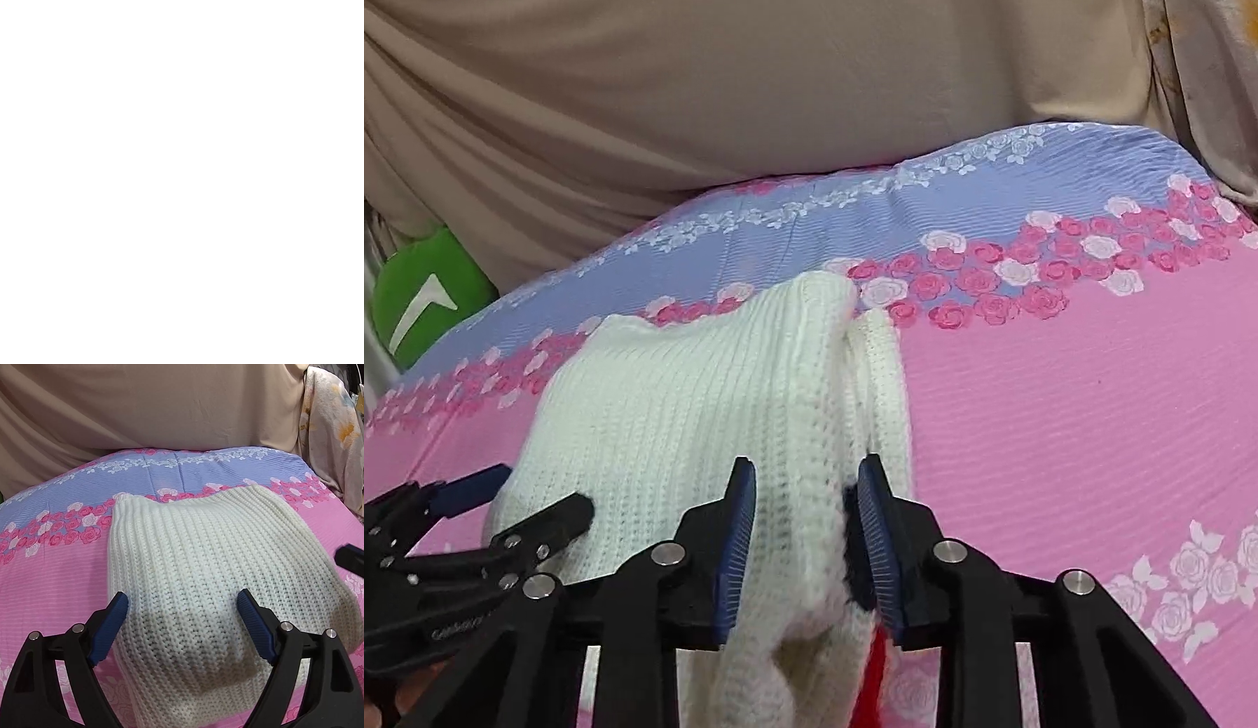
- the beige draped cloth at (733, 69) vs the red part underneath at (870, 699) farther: The beige draped cloth
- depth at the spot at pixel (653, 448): 17.9cm
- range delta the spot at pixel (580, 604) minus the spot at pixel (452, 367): -46.0cm
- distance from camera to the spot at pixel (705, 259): 47.2cm
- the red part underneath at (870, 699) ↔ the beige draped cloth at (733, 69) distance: 59.8cm
